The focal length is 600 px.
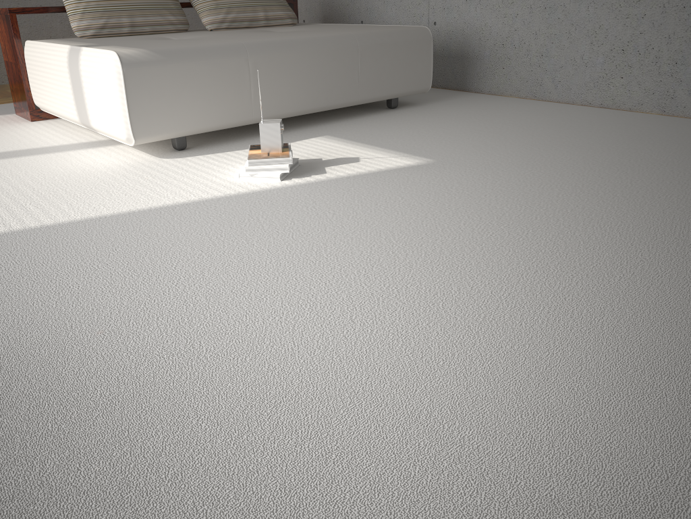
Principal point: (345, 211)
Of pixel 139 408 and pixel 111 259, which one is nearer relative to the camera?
pixel 139 408

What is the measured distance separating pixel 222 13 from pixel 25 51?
51.0 inches

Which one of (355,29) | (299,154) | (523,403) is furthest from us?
(355,29)

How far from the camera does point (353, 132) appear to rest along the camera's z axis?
11.1 ft

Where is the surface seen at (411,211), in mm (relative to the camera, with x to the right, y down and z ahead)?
(237, -2, 2126)

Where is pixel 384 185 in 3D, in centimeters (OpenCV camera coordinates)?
(16, -11, 242)

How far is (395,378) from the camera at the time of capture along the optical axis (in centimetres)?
120

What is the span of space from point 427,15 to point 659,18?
1.80 m

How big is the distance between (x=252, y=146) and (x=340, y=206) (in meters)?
0.70

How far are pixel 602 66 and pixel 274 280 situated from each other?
120 inches

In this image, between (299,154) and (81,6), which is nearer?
(299,154)

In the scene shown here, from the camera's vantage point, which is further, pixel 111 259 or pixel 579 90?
pixel 579 90

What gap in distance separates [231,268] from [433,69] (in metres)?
3.56

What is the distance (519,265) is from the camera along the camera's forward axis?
168 centimetres

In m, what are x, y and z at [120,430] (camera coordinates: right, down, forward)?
(-0.41, 0.40, 1.08)

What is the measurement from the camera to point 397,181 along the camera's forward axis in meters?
2.47

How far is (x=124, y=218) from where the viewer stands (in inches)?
84.1

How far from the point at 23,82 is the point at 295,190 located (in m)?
2.52

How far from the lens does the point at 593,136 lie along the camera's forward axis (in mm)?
3110

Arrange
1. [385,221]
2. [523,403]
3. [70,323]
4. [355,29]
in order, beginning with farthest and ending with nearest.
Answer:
1. [355,29]
2. [385,221]
3. [70,323]
4. [523,403]

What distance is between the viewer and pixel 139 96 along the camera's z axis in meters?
2.78

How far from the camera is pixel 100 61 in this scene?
2.83 metres

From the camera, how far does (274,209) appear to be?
218 cm
